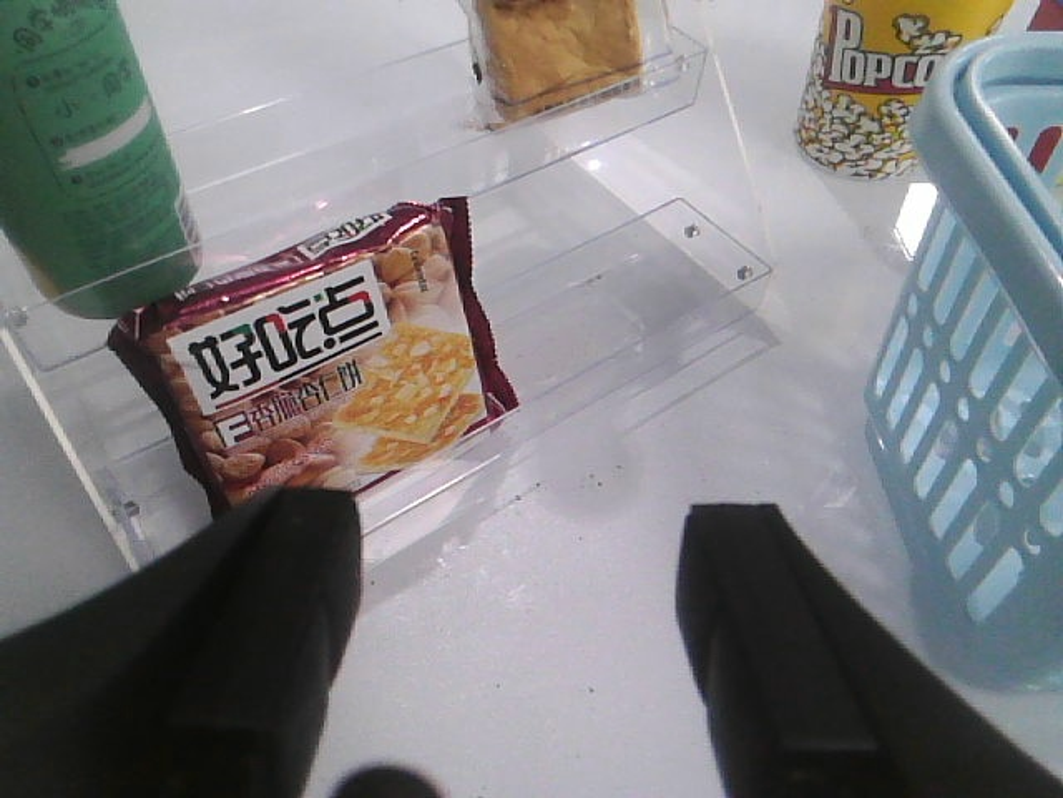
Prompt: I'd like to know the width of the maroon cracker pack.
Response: ~13.5 centimetres.

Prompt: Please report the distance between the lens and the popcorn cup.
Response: ~49.4 centimetres.

